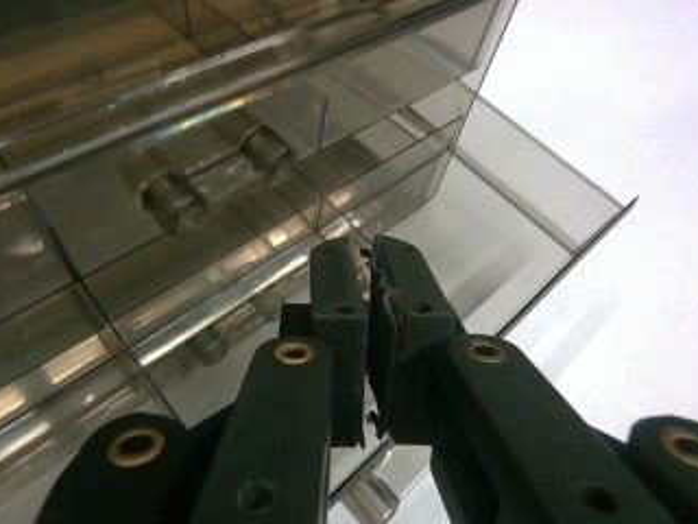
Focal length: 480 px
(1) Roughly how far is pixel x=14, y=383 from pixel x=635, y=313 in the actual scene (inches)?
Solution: 9.2 inches
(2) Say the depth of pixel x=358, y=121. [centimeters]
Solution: 13.8 centimeters
